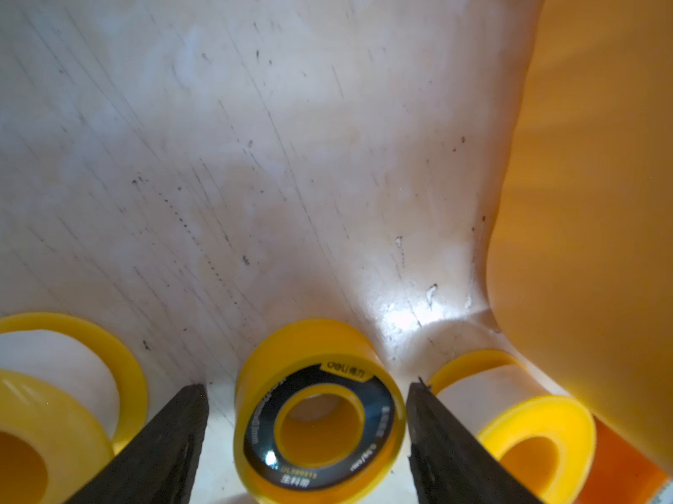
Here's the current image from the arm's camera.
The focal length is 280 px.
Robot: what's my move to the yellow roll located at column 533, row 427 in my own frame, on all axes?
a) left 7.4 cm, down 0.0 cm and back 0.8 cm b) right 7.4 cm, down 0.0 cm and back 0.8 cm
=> b) right 7.4 cm, down 0.0 cm and back 0.8 cm
